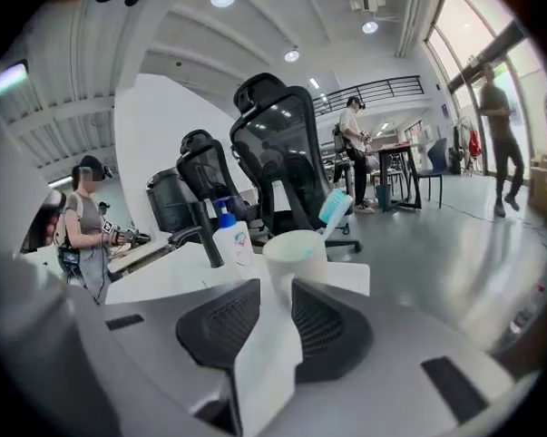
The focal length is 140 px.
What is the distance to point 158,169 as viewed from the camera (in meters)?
1.748

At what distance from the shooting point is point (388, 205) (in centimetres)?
140.1

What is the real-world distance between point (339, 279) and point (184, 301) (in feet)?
0.706

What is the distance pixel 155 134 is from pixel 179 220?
1.914 m

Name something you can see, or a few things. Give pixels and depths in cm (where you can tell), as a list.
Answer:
- toothbrush (335, 207)
- blue-capped bottle (231, 239): 23.4 cm
- pale cup (297, 254)

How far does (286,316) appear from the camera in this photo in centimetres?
17.1

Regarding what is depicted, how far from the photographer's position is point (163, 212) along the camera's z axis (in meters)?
1.145

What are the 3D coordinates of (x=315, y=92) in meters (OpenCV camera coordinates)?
(1.616, -4.801, 3.942)

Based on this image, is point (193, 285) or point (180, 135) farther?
point (180, 135)

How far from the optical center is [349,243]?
3.031 feet

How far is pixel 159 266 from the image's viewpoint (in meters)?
0.422

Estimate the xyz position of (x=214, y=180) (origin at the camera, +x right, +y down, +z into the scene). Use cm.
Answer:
(-43.4, -27.6, 93.4)

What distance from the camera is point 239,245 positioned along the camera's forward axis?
24.3 centimetres

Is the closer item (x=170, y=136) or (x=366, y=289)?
(x=366, y=289)

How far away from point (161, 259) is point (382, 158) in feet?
7.435

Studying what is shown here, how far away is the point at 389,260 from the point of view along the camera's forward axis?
0.755 meters

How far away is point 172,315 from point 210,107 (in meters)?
4.150

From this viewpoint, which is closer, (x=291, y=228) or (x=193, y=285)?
(x=193, y=285)
